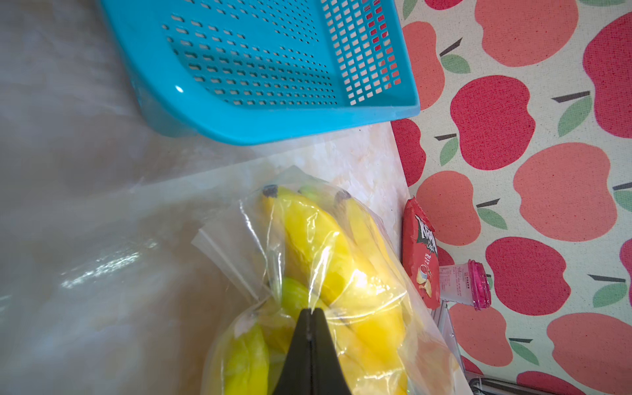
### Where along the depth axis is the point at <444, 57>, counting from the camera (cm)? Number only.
50.3

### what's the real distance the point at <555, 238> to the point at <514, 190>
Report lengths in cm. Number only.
12.0

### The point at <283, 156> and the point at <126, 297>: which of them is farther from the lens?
point at <283, 156>

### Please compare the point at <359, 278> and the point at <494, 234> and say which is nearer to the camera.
point at <359, 278>

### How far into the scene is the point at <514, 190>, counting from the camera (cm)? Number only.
48.5

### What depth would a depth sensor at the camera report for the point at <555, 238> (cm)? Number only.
46.7

